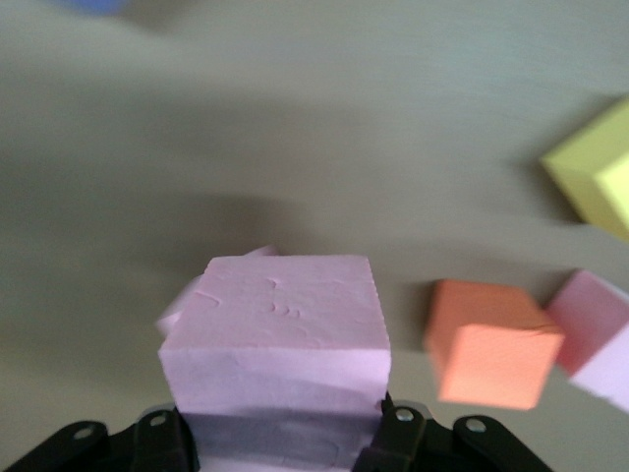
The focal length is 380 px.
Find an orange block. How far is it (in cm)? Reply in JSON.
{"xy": [492, 341], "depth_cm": 23.1}
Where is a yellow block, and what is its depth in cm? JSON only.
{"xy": [588, 166], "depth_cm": 20.6}
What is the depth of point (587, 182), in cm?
21.1
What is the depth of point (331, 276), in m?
0.143
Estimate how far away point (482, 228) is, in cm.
26.7
